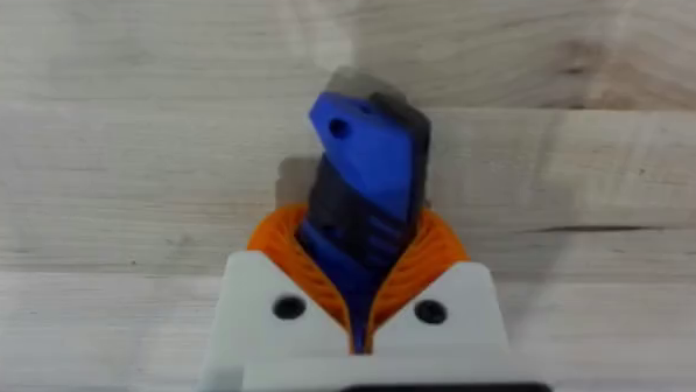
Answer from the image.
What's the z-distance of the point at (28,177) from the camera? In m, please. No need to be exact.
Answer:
0.20 m
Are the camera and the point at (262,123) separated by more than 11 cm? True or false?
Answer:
true
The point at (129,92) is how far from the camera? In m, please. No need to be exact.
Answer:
0.18 m
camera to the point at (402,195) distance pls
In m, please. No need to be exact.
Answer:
0.17 m
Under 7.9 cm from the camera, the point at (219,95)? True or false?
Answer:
false
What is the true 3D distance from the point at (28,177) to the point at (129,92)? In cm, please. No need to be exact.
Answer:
7 cm
